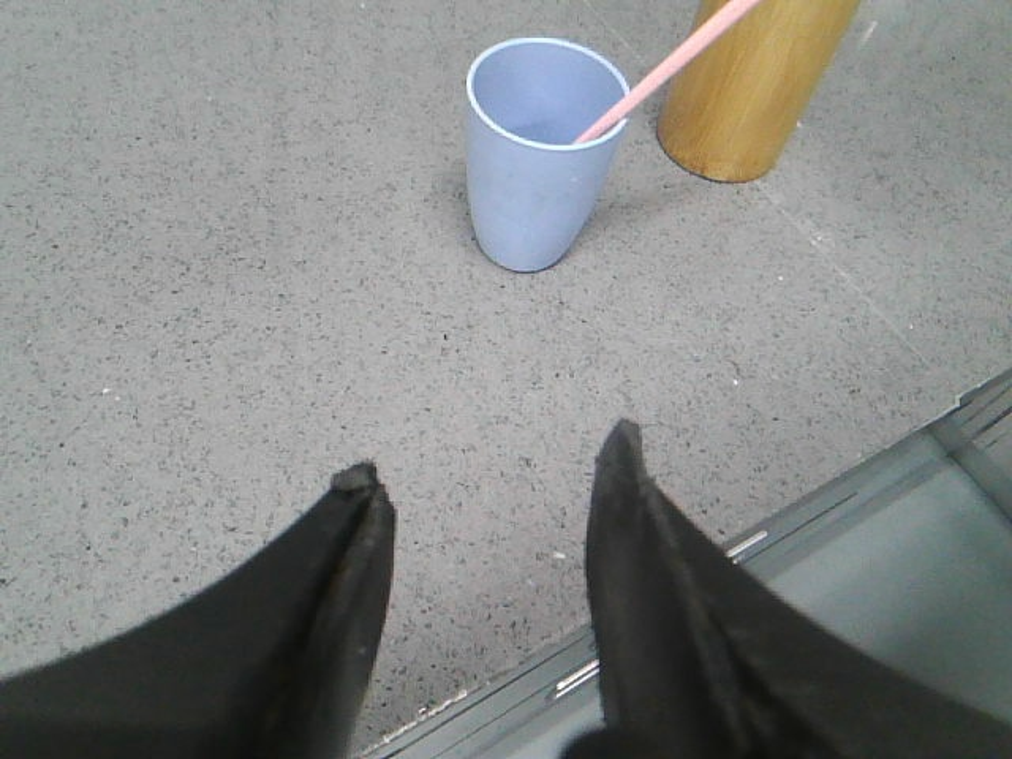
After exchanging the two side halves of this picture, would the right half contain the yellow-brown bamboo cylinder at (736, 103)?
a) no
b) yes
Answer:
a
After the wrist spins the camera half a turn around its viewing axis, where would the blue cup at (535, 90) be relative to the yellow-brown bamboo cylinder at (736, 103): left or right?
a) left
b) right
Answer:
b
